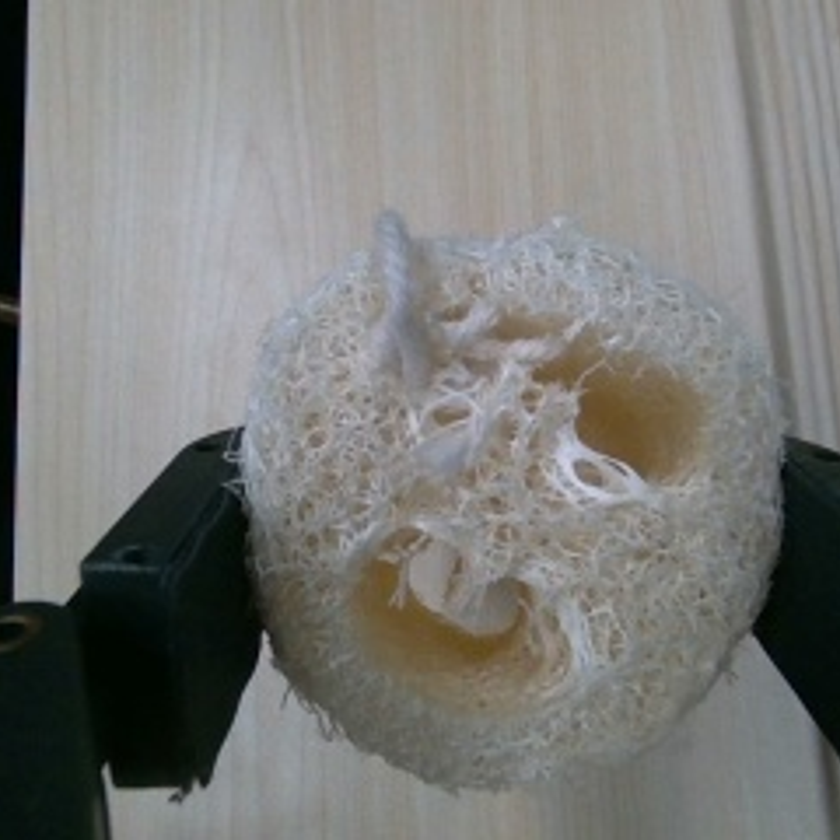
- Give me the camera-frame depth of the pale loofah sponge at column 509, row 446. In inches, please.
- 3.1 inches.
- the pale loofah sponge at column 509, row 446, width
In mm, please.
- 56 millimeters.
